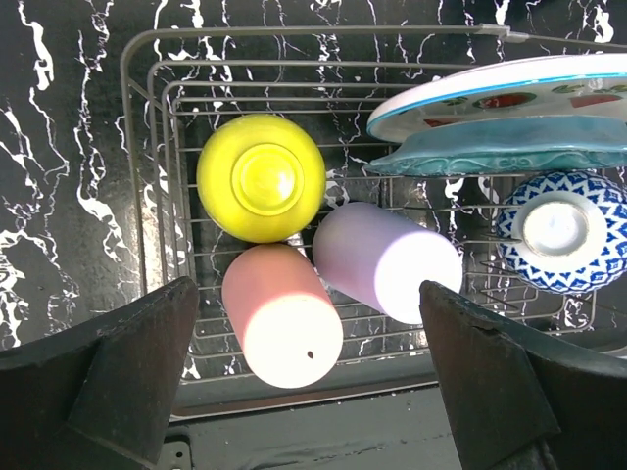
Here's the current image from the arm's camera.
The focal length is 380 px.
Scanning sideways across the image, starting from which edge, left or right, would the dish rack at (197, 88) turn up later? Right.
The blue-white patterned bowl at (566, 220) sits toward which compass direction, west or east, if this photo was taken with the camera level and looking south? West.
